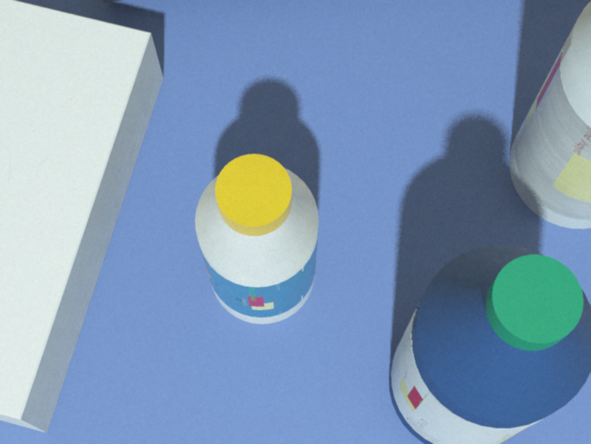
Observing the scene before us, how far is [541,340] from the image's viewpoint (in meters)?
0.34

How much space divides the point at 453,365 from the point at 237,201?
0.10 metres

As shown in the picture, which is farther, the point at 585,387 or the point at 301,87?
the point at 301,87

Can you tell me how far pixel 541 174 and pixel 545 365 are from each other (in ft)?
0.51

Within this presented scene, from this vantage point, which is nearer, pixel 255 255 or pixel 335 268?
pixel 255 255

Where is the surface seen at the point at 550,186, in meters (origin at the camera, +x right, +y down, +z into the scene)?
(0.122, -0.017, 0.508)

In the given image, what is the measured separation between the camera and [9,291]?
0.48 m

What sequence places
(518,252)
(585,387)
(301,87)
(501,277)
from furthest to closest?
(301,87) → (585,387) → (518,252) → (501,277)

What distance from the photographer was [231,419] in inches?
20.17

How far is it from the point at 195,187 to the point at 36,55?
4.05 inches

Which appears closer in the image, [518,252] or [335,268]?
[518,252]

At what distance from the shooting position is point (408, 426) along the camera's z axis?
502 millimetres

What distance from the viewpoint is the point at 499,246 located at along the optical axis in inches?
16.07

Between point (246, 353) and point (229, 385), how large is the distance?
0.059 feet

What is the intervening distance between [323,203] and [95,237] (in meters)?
0.12

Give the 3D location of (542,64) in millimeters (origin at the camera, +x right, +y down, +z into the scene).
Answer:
(133, -84, 569)

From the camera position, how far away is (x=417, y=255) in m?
0.54

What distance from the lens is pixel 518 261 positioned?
0.35m

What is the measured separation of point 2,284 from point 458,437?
213 millimetres

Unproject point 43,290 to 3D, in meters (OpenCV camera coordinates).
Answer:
(-0.113, 0.031, 0.477)

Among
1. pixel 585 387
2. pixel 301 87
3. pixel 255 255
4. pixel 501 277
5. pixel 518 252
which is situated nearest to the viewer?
pixel 501 277

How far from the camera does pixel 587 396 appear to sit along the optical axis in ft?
1.69

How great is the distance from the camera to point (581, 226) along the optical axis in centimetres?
53.8
